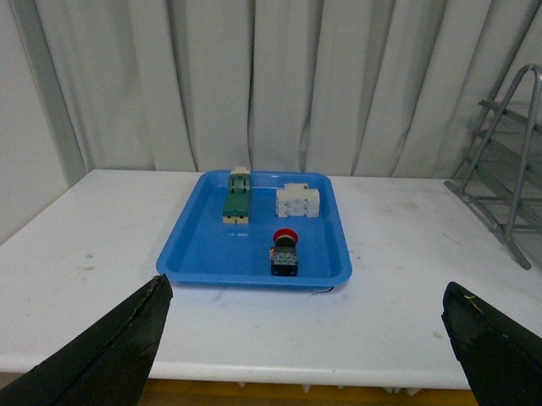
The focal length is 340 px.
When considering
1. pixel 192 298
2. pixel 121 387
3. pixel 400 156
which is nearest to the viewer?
pixel 121 387

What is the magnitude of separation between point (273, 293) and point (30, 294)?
323 millimetres

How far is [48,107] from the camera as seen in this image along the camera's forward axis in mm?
630

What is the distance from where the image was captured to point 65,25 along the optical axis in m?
0.583

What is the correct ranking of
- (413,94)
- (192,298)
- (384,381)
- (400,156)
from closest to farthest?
(384,381), (192,298), (413,94), (400,156)

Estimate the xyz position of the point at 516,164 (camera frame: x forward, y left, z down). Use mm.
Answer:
(606, -444, -79)

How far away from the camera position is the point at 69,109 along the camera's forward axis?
0.674 meters

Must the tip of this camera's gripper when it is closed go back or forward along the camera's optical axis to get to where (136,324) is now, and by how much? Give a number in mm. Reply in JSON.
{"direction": "back", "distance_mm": 23}

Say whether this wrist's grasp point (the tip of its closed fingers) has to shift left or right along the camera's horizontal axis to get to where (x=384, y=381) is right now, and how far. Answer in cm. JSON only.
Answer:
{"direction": "right", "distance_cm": 11.2}

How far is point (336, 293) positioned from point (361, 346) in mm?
84

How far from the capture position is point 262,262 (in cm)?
50.7

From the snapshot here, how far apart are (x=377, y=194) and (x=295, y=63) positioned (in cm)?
30.2

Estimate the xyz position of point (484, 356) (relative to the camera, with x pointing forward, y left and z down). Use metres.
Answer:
(0.082, -0.053, 0.037)

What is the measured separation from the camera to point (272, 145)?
707 millimetres

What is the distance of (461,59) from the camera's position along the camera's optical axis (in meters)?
0.593

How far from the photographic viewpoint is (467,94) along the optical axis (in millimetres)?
637

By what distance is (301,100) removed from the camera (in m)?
0.646

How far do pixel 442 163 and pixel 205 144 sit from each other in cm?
51.2

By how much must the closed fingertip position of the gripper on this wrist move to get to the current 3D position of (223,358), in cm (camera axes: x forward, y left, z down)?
(26.7, 6.1, 14.3)

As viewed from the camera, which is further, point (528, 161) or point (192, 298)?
point (528, 161)

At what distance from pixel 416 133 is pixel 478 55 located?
166 mm

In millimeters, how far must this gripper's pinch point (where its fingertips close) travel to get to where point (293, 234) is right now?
413

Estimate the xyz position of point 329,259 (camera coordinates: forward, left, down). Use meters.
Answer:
(0.506, -0.088, 0.077)

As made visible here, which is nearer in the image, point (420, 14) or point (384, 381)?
point (384, 381)

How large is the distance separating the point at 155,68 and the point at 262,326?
49.8 centimetres

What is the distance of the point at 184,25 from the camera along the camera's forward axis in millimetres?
581

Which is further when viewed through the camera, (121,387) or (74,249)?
(74,249)
